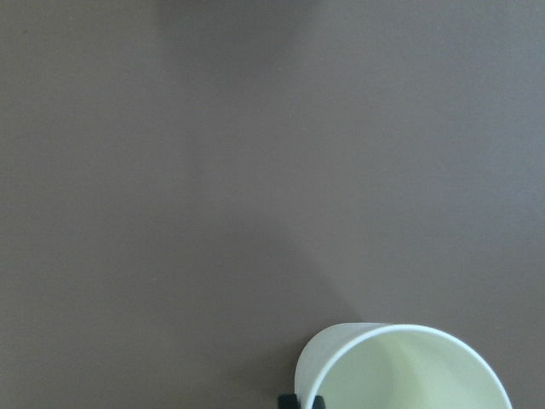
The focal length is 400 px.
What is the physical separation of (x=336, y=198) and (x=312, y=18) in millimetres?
103

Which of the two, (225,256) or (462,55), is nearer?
(225,256)

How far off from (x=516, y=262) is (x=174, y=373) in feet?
0.676

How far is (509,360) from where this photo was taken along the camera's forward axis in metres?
0.233

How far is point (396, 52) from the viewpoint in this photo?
0.753 ft

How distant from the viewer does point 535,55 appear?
0.791 feet

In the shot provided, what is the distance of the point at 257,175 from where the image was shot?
0.217 meters

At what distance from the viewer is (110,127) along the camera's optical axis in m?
0.208

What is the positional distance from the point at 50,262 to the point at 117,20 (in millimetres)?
131

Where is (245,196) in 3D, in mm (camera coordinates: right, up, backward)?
(-15, 6, -216)

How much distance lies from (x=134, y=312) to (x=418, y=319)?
0.157 meters

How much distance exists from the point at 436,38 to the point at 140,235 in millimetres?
203

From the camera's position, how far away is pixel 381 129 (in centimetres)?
22.7

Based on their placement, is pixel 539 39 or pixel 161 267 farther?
pixel 539 39

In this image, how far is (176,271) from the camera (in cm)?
21.0

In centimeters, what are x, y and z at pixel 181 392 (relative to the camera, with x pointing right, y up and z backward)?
(-4.8, -9.8, -20.9)

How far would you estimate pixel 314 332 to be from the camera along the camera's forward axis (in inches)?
8.61

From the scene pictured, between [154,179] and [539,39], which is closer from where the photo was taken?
[154,179]

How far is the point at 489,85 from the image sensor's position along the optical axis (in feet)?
0.775

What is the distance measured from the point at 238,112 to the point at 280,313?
0.369 feet

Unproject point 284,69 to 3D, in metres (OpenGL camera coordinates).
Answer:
(0.007, 0.077, -0.221)
